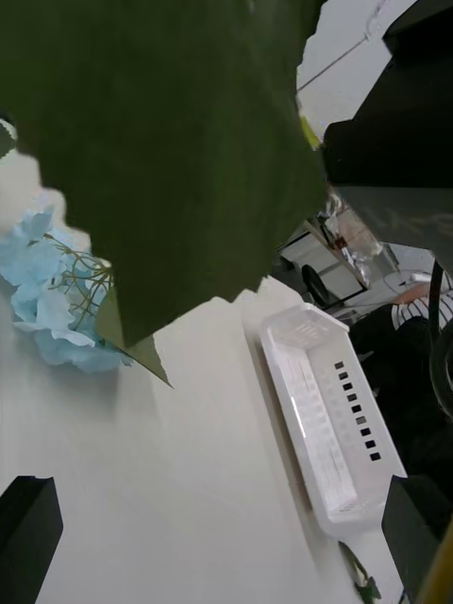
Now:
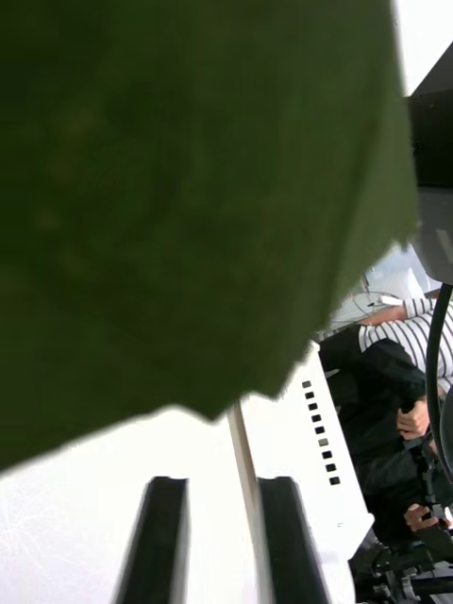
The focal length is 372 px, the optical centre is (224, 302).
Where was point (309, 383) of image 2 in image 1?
[341, 364]
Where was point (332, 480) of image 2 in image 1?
[373, 456]
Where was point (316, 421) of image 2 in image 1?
[352, 400]
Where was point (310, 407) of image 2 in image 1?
[344, 387]
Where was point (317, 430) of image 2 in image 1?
[354, 409]
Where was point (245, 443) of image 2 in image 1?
[284, 423]
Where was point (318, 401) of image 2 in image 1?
[352, 381]
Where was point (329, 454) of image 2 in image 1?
[368, 431]
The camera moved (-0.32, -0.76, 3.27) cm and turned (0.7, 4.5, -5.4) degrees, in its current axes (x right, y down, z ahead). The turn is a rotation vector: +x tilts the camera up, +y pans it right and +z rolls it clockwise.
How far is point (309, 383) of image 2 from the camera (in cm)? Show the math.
Same point in image 1: (341, 364)
Lens distortion: small
Corrected for the turn = (341, 364) rotated by (-0.7, -4.5, 5.4) degrees = (303, 377)
Disparity in x = 303 - 309 = -6 px, too small to triangulate
Estimated depth ~ 82.1 cm
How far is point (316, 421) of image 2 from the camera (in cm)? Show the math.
Same point in image 1: (352, 400)
Lens distortion: small
Corrected for the turn = (352, 400) rotated by (-0.7, -4.5, 5.4) degrees = (311, 413)
Disparity in y = 413 - 421 = -8 px, too small to triangulate
Estimated depth ~ 78.9 cm
